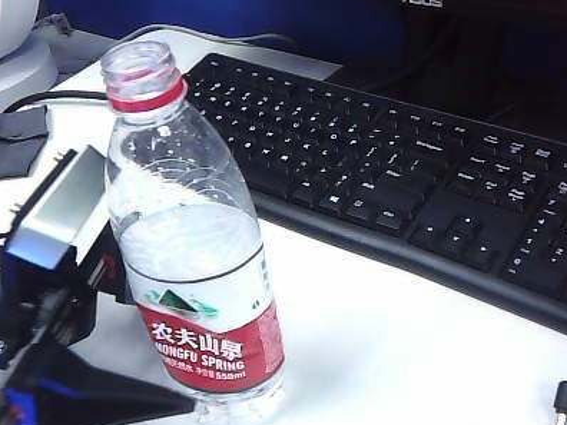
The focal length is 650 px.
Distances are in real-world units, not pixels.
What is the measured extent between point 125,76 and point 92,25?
0.754 metres

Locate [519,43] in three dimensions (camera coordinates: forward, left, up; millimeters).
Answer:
(605, -213, 153)

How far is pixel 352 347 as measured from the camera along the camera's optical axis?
416 mm

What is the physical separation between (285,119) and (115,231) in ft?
0.994

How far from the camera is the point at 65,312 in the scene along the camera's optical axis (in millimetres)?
323

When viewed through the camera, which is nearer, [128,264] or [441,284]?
[128,264]

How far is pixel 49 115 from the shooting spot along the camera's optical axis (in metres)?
0.661

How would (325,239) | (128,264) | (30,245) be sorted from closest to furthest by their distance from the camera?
(30,245)
(128,264)
(325,239)

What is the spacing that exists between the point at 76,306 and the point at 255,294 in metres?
0.098

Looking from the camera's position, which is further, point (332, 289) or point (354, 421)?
point (332, 289)

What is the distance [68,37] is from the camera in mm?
935

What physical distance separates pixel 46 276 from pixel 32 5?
0.516m

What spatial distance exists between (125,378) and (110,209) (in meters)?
0.096

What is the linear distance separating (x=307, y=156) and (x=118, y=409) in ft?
0.903

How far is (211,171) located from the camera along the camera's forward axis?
0.898 ft

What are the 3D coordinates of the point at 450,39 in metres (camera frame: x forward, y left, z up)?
(0.520, -0.130, 0.136)

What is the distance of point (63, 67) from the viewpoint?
2.771 feet

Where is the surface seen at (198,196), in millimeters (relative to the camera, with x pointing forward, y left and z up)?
(272, 36, 7)

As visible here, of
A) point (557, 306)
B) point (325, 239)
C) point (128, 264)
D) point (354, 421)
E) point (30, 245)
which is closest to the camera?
point (30, 245)

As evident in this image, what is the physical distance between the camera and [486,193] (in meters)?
0.475

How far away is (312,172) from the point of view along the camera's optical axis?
518mm

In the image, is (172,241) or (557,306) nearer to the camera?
(172,241)

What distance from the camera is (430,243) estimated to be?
45.4cm
